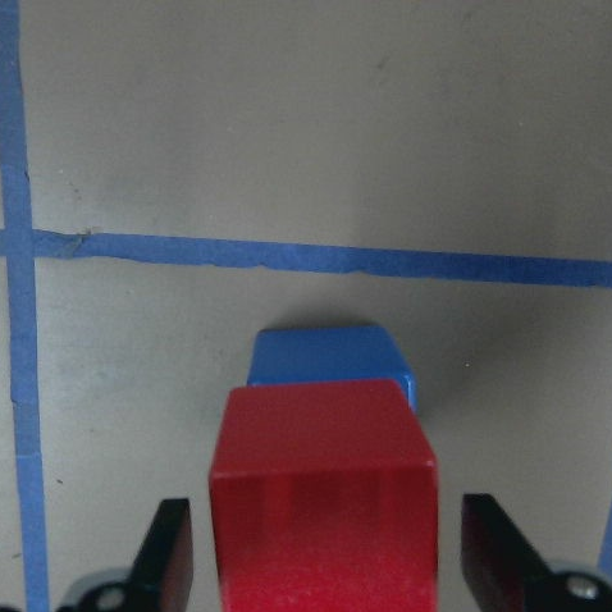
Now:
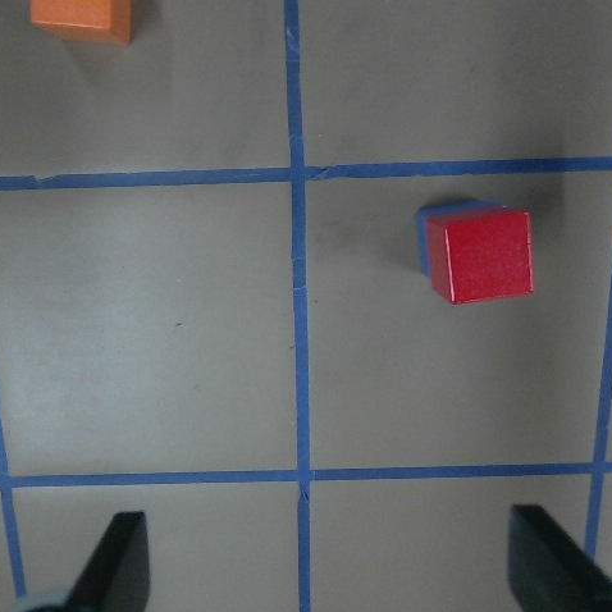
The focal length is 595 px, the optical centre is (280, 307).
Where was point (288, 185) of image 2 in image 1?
[0, 263]
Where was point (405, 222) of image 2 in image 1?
[232, 353]
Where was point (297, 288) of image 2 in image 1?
[25, 456]
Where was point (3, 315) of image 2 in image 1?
out of view
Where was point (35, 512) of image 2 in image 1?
out of view
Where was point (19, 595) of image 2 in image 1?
out of view
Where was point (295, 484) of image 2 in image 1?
out of view
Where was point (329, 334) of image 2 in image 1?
[87, 540]
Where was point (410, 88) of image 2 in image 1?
[248, 93]
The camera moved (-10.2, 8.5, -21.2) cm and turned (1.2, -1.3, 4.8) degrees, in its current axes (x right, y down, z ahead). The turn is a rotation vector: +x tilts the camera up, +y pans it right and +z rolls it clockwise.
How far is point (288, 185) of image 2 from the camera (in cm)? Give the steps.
In image 1: (0, 263)
Lens distortion: small
With the camera's turn undone = (0, 263) rotated by (-1.2, 1.3, -4.8) degrees = (14, 299)
Parallax in x = 14 - 288 = -274 px
Pixels from centre = 14 - 280 = -266 px
Depth = (focal length · move right - pixels from centre · move ahead) / parallax = (595 · (-10.2) - (-266) · (-21.2)) / (-274) = (-6069 - 5639.2) / (-274) = -11708.2 / (-274) = 42.7 cm
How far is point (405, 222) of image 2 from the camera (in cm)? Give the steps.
In image 1: (232, 353)
Lens distortion: small
With the camera's turn undone = (232, 353) rotated by (-1.2, 1.3, -4.8) degrees = (250, 369)
Parallax in x = 250 - 405 = -155 px
Pixels from centre = 250 - 280 = -30 px
Depth = (focal length · move right - pixels from centre · move ahead) / parallax = (595 · (-10.2) - (-30) · (-21.2)) / (-155) = (-6069 - 636) / (-155) = -6705 / (-155) = 43.3 cm
